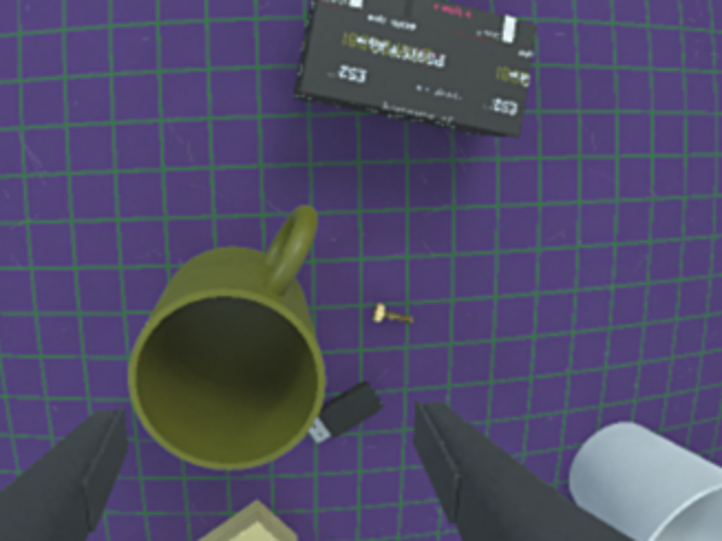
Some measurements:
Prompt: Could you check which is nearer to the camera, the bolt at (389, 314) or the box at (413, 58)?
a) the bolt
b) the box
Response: b) the box

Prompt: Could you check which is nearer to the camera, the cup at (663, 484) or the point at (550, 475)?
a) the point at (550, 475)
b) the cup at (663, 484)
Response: b) the cup at (663, 484)

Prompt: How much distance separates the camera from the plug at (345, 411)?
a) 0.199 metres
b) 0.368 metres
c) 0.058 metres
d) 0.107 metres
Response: b) 0.368 metres

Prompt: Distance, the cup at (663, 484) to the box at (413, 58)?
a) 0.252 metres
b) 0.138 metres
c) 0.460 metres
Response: a) 0.252 metres

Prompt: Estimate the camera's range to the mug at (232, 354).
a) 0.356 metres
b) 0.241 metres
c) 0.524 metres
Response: a) 0.356 metres

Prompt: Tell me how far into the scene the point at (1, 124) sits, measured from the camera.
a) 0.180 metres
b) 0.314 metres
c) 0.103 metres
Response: b) 0.314 metres

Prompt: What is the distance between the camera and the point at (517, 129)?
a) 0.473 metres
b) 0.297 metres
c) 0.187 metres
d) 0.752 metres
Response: b) 0.297 metres

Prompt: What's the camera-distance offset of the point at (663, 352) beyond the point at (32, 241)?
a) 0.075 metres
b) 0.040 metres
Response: a) 0.075 metres

